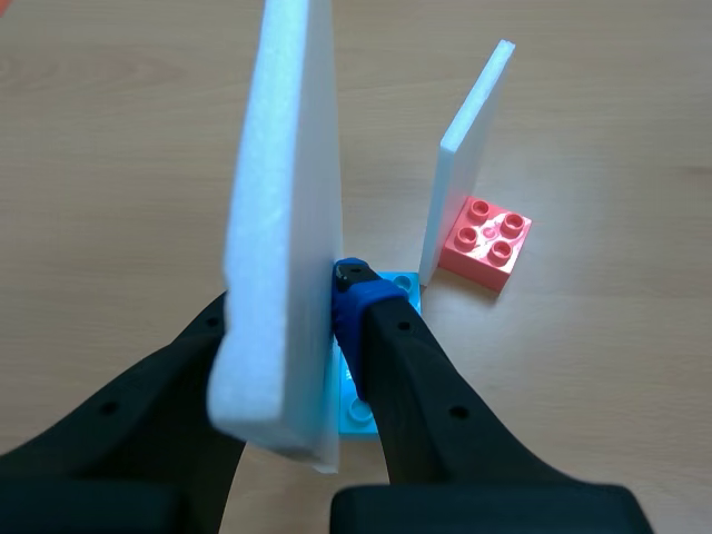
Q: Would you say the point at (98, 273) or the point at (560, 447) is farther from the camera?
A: Comparing the point at (98, 273) with the point at (560, 447), the object at greater depth is the point at (98, 273).
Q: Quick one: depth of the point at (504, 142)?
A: The point at (504, 142) lies at roughly 9.8 inches from the camera.
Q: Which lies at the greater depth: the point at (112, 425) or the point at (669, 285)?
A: Comparing the point at (669, 285) and the point at (112, 425), the more distant object is the point at (669, 285).
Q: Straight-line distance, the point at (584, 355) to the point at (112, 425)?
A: Between the point at (584, 355) and the point at (112, 425), the distance is 7.5 inches.
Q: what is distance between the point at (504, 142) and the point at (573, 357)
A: distance from the point at (504, 142) to the point at (573, 357) is roughly 5.0 inches
